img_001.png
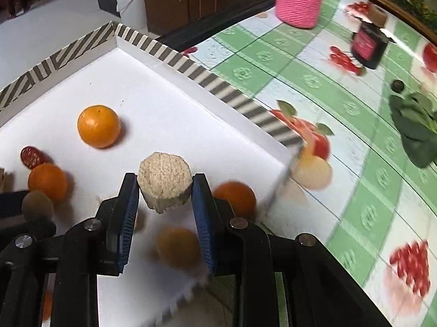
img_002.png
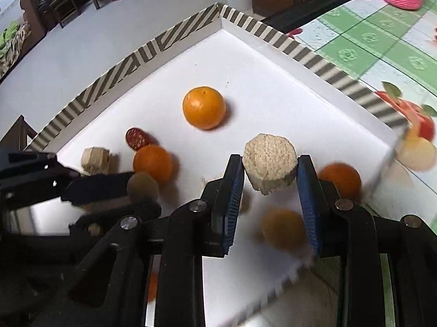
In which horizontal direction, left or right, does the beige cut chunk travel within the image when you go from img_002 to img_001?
Left
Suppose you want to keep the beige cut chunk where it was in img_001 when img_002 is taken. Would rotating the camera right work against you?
No
